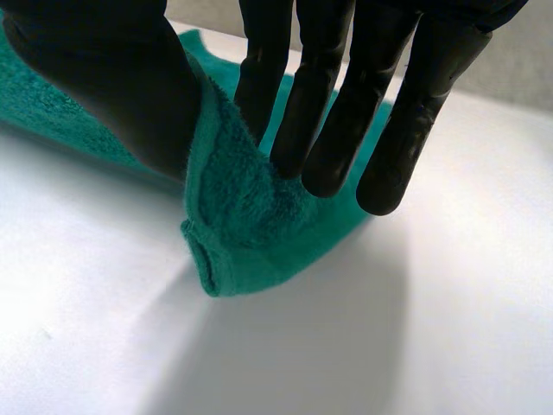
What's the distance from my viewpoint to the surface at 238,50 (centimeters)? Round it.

59

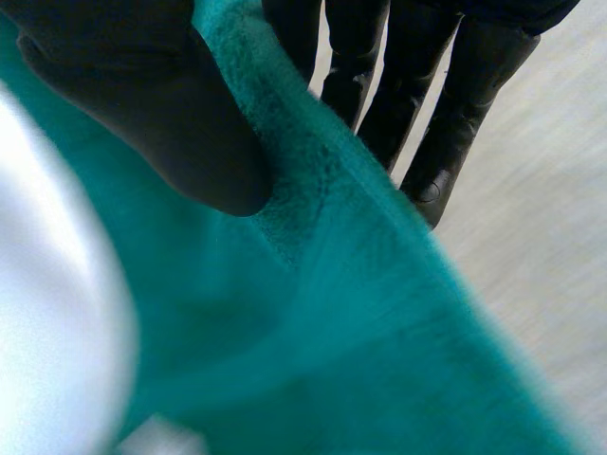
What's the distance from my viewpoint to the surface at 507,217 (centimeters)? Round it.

54

